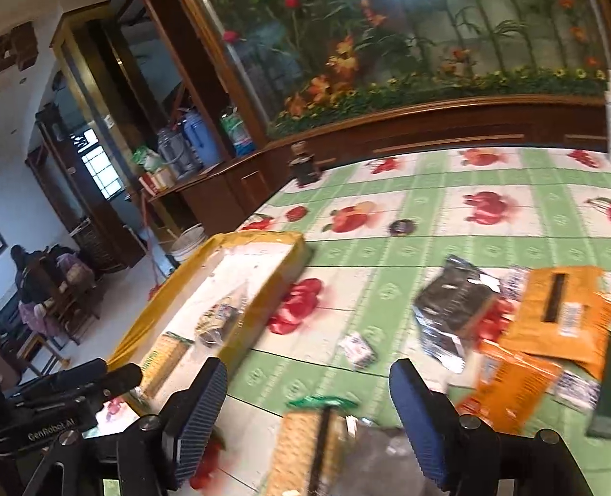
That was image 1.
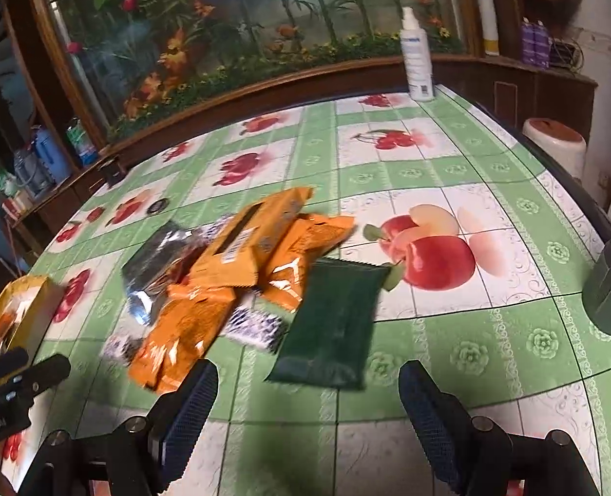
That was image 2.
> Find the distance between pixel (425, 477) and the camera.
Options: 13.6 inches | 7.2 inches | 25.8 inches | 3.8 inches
3.8 inches
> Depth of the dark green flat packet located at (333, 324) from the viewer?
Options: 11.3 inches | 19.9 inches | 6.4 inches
6.4 inches
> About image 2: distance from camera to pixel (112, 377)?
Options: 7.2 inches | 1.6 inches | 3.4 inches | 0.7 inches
7.2 inches
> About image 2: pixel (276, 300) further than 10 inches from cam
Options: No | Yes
No
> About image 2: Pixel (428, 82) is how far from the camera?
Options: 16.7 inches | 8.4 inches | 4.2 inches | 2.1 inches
16.7 inches
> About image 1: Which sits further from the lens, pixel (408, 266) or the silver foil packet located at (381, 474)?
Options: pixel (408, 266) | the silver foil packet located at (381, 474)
pixel (408, 266)
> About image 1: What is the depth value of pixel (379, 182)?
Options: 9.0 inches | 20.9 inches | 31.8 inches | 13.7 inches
20.9 inches
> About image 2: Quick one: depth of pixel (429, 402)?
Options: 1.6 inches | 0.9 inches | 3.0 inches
3.0 inches
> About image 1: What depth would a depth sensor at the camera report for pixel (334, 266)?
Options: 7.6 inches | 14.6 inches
14.6 inches
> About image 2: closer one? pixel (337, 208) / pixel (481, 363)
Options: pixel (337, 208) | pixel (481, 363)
pixel (481, 363)
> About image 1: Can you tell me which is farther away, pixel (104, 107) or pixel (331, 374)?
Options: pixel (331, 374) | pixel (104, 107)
pixel (104, 107)
